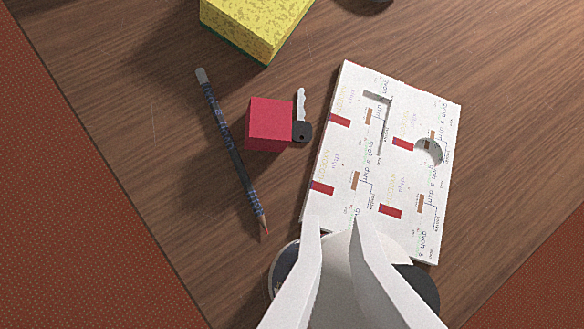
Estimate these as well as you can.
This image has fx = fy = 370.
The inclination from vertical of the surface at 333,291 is 36°.
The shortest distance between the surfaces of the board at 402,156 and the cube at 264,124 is 1.1 inches.
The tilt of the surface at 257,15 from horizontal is 0°.
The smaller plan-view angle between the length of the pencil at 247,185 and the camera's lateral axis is 66°.
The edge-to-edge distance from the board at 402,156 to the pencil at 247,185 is 1.0 inches.
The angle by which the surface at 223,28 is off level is 90°.
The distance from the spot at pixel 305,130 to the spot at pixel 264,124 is 2.0 inches.
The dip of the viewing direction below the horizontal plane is 70°.
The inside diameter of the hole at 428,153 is 1.2 inches.
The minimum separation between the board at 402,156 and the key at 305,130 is 0.3 inches.
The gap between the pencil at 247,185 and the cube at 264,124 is 0.2 inches.
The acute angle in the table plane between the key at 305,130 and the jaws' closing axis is 90°.
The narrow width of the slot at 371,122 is 1.1 inches.
